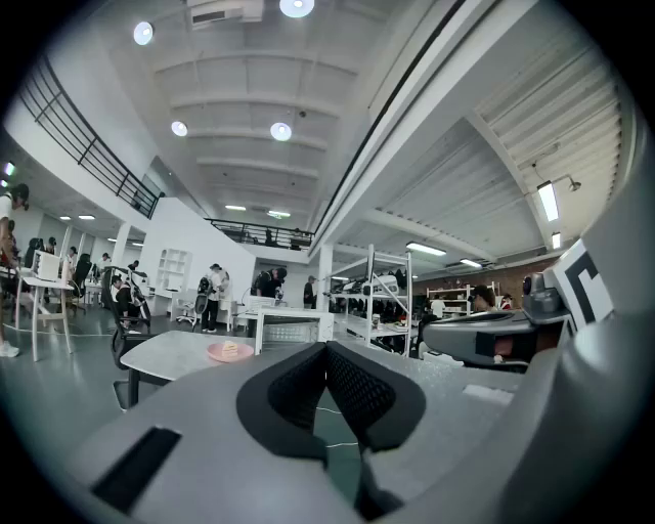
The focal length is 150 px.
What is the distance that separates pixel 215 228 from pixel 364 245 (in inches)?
167.02

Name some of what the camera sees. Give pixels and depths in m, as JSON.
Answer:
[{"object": "pink plate", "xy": [217, 352], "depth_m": 0.620}, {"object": "oven", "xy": [290, 331], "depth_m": 0.989}]

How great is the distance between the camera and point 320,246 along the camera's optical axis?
153.30 inches

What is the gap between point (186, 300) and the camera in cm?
315.6

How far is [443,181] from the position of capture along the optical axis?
66.97 inches

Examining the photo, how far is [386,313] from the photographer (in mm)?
2093

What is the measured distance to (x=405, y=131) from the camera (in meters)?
1.011

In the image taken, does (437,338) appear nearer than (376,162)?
Yes

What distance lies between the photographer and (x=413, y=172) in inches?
66.60

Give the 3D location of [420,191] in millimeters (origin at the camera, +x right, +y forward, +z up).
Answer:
(1377, 1978, 1063)

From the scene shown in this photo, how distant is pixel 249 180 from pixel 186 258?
166.20 inches

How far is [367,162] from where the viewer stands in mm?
1608

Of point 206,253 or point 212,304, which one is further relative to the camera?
point 206,253

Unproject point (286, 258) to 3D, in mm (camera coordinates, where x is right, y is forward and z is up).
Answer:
(-1514, 5594, 185)

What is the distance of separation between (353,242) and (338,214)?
1.531 metres

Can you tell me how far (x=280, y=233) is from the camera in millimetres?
5929

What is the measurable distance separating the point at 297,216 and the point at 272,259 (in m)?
3.362
